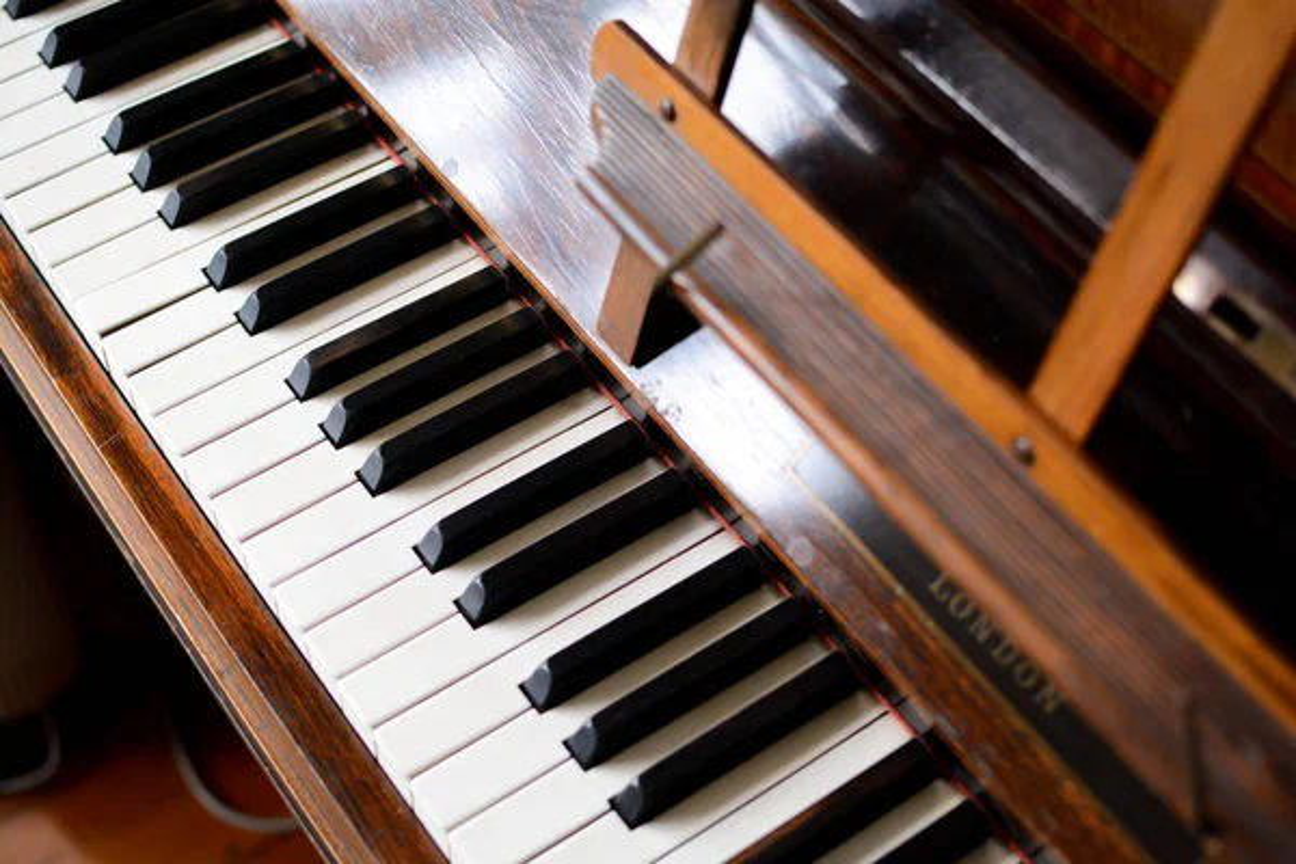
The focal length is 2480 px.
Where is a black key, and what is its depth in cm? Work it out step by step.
Location: (735, 739)
Opposite edges: (618, 815), (849, 668)
Size in pixels = √((849 - 618)² + (815 - 668)²) = 274 px
Actual size ≈ 9.1 cm
Depth = focal length × actual size / size in pixels = 2480 × 9.1 / 274 = 82.4 cm
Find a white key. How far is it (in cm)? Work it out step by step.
Location: (508, 629)
Opposite edges: (348, 707), (711, 521)
Size in pixels = √((711 - 348)² + (707 - 521)²) = 408 px
Actual size ≈ 13.9 cm
Depth = focal length × actual size / size in pixels = 2480 × 13.9 / 408 = 84.5 cm
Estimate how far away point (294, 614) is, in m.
0.85
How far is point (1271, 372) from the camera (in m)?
0.75
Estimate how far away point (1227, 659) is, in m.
0.68
